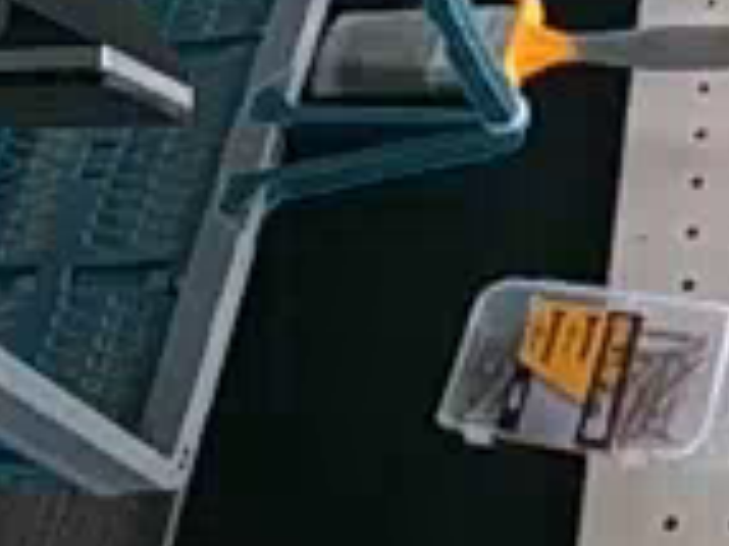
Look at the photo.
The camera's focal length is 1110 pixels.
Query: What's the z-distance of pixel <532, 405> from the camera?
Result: 15.9 inches, roughly.
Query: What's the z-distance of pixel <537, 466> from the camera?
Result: 21.0 inches, roughly.
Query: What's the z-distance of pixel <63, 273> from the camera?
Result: 20.1 inches, roughly.
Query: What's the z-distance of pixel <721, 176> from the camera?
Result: 20.7 inches, roughly.
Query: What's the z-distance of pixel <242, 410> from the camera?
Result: 24.8 inches, roughly.
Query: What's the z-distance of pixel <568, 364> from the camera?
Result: 15.8 inches, roughly.
